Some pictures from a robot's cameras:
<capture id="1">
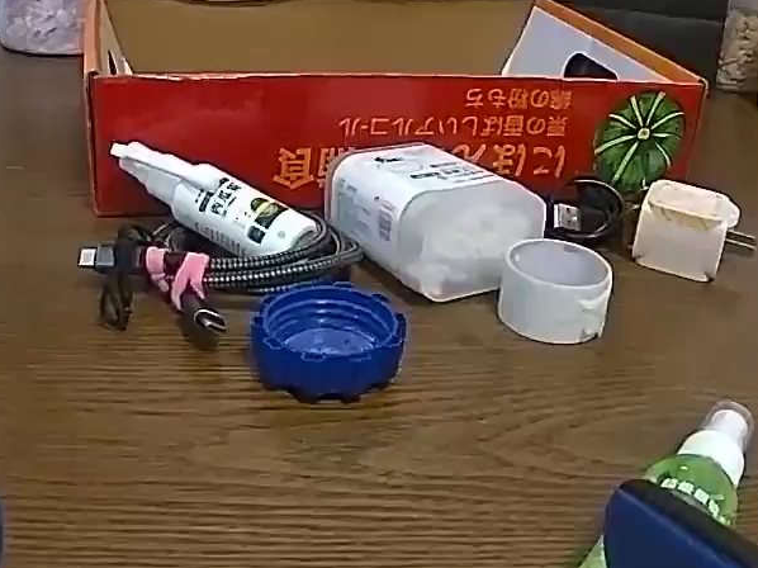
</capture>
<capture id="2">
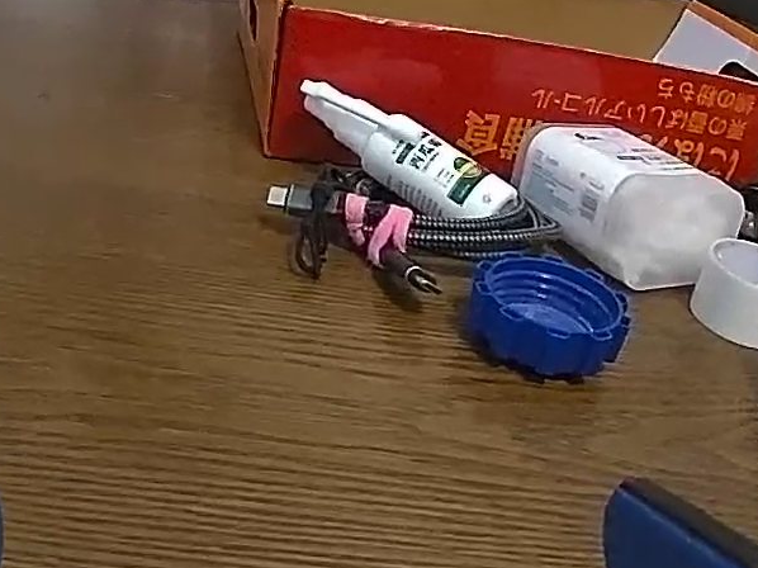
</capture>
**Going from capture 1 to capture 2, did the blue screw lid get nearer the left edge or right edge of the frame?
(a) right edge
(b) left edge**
(a) right edge

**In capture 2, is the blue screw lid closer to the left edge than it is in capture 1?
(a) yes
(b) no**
(b) no

